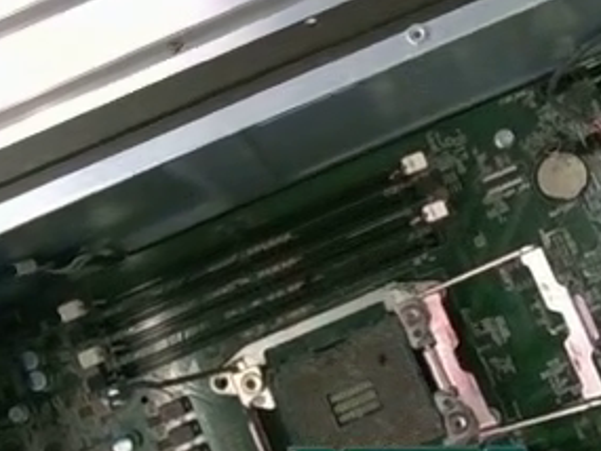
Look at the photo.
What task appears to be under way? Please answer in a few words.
Servicing or disassembling computer hardware.

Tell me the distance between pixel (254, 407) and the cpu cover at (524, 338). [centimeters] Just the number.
11.2

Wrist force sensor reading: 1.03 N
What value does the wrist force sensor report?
The wrist force sensor reports 1.03 N.

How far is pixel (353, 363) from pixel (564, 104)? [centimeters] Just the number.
13.7

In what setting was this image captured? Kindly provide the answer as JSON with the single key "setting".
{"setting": "interior of a computer with an exposed circuit board"}

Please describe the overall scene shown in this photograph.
The photograph shows a green circuit board with a processor socket surrounded by a metal frame and, beside it, a row of long dark slots with pale latches at their ends. Long metal panels run diagonally across the upper left, and a round silver coin battery is visible towards the right.

